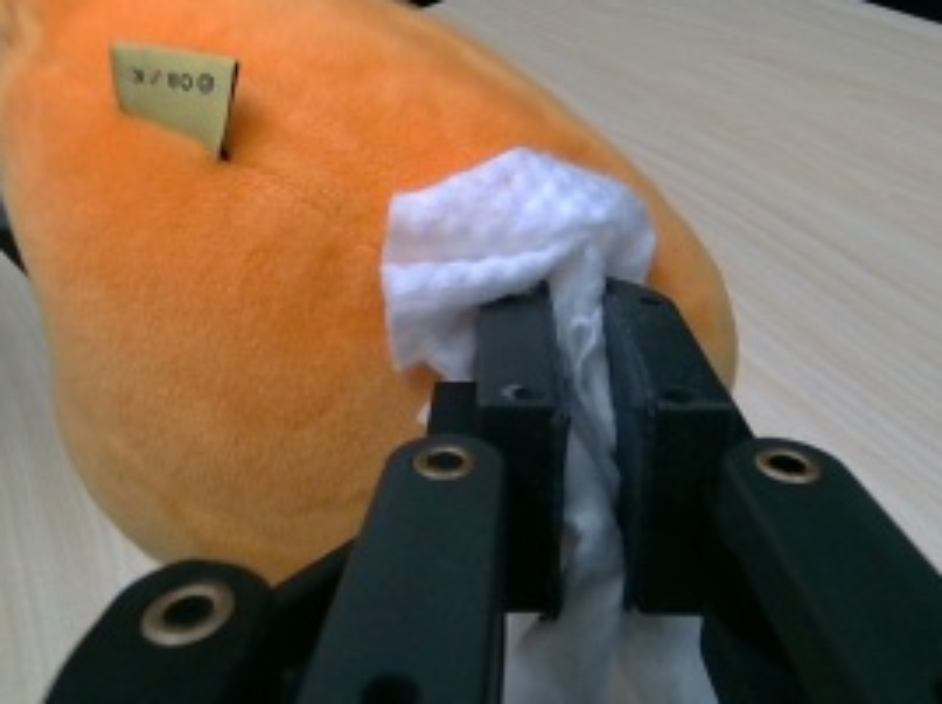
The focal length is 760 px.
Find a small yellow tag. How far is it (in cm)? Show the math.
Location: (173, 89)
Edges: (164, 129), (177, 49)
Size in pixels = sqrt((177 - 164)^2 + (129 - 49)^2) = 81 px
Real size: about 1.0 cm
Depth = focal length * real size / size in pixels = 760 * 1.0 / 81 = 9.4 cm
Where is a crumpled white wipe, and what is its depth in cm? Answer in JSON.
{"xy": [513, 239], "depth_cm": 9.8}
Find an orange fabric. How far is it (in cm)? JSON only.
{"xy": [260, 246], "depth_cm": 9.6}
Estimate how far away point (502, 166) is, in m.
0.104
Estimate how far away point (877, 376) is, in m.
0.284
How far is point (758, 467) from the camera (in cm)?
6.8
